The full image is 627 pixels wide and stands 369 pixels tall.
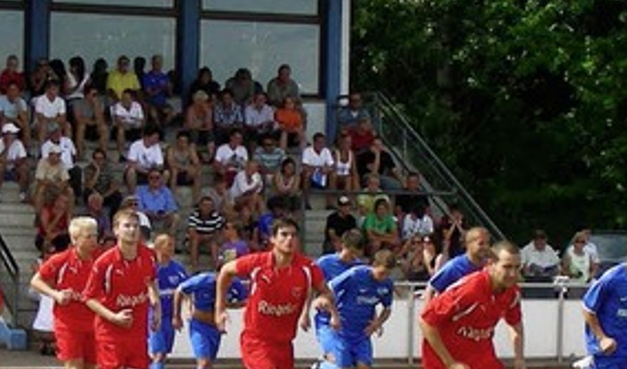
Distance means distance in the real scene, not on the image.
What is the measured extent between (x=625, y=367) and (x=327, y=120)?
81.3 feet

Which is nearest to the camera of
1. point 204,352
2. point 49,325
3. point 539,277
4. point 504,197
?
point 204,352

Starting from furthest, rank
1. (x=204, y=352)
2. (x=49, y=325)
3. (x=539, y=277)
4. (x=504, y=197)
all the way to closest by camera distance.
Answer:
(x=504, y=197)
(x=539, y=277)
(x=49, y=325)
(x=204, y=352)

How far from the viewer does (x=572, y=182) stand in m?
51.7

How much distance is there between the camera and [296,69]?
143ft

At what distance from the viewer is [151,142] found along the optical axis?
121 feet

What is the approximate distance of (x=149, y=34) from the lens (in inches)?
1674

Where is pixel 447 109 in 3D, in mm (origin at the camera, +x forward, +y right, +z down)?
(52607, 3068, -1726)

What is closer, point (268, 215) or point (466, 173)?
point (268, 215)

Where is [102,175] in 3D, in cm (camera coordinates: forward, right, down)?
(3619, -331, -14)

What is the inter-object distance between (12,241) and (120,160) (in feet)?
11.1

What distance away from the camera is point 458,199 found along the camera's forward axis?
130 ft

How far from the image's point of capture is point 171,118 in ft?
131

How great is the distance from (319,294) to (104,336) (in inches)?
73.7

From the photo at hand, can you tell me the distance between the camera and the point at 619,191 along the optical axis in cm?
5059

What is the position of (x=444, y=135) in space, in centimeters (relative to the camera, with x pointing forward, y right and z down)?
(5253, 301, -112)

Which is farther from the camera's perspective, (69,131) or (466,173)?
(466,173)

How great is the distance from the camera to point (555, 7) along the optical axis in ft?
165

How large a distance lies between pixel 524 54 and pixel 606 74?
1.96 metres

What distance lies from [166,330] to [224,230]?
9962 millimetres

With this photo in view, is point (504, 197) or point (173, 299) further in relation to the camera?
point (504, 197)

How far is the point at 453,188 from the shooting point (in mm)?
39848

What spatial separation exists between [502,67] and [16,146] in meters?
17.8
